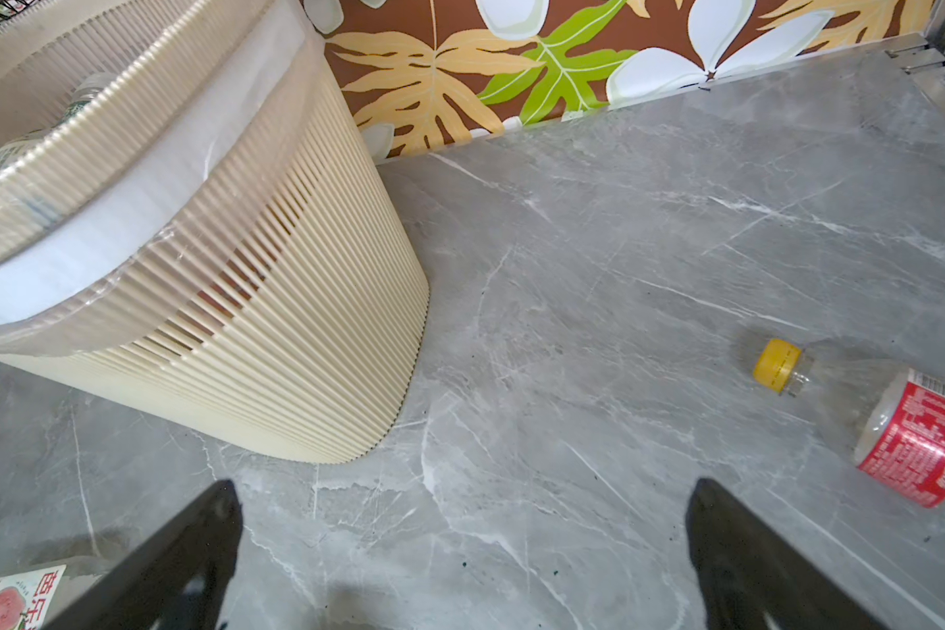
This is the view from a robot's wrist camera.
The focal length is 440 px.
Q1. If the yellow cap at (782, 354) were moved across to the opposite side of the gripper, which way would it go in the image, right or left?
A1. left

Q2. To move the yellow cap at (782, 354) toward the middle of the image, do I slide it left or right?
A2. left

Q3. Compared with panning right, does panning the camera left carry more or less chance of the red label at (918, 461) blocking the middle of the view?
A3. less

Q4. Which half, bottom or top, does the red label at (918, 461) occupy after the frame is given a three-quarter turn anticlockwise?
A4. bottom

